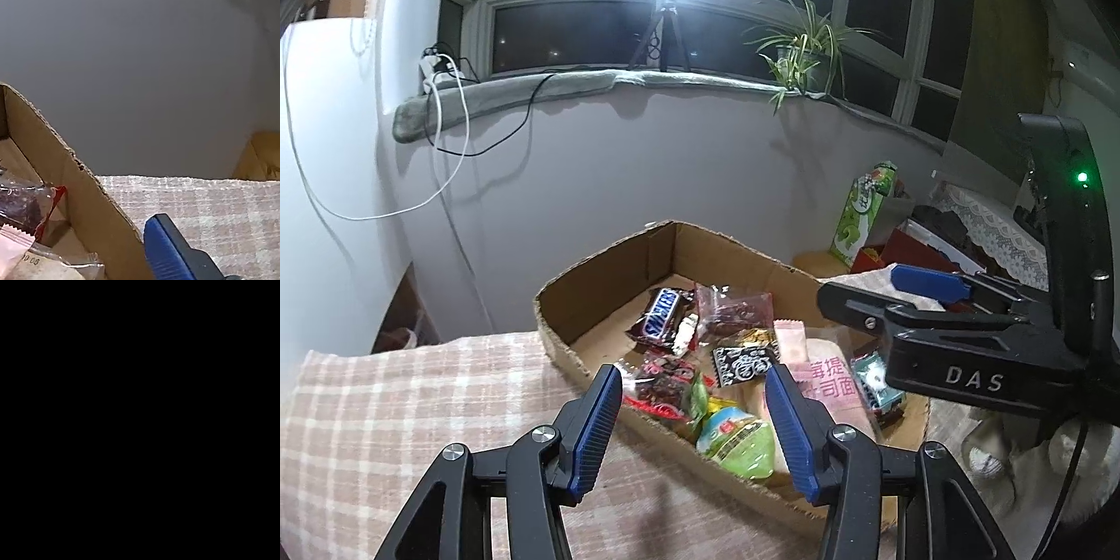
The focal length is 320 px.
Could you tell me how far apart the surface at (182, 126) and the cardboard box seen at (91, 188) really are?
570 mm
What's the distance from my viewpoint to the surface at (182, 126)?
750 mm
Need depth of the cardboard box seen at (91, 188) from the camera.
197 mm
